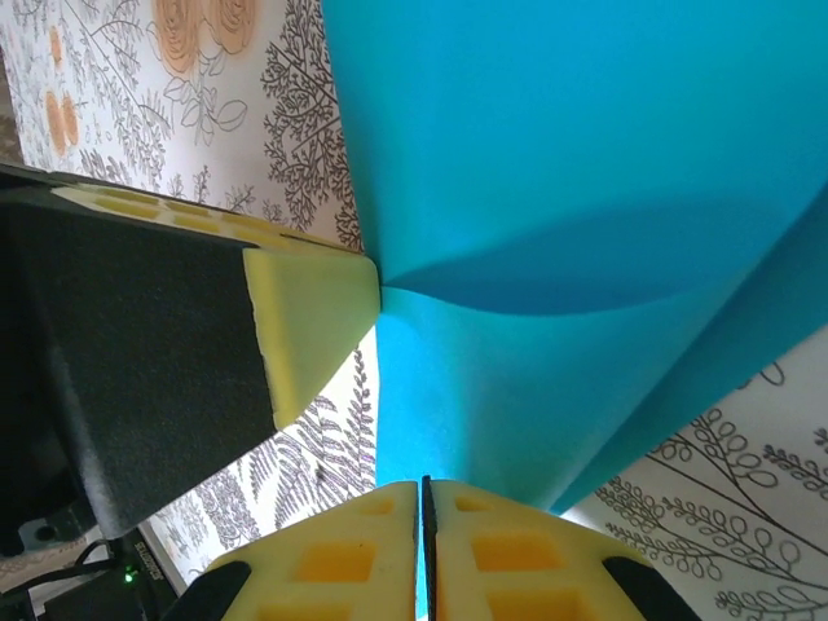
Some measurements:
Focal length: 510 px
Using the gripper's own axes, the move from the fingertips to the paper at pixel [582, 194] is 24mm to the right, 55mm up and 8mm forward.
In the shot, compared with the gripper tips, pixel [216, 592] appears lower.
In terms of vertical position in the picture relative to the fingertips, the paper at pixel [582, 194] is further up.
